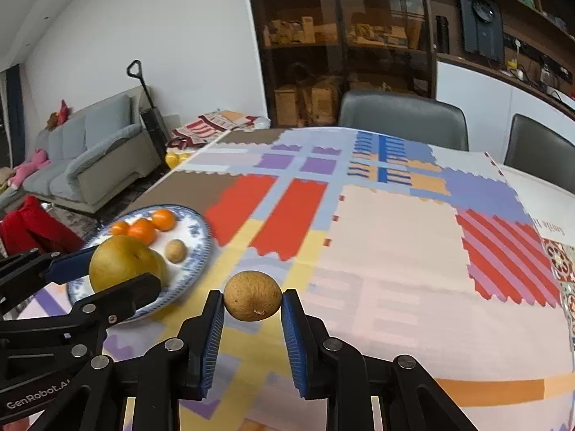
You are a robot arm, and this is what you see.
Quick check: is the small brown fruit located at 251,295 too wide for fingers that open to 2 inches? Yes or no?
no
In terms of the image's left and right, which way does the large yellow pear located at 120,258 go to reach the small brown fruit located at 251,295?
right
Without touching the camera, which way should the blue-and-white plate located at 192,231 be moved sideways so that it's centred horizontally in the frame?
right
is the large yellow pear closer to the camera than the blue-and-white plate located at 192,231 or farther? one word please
closer
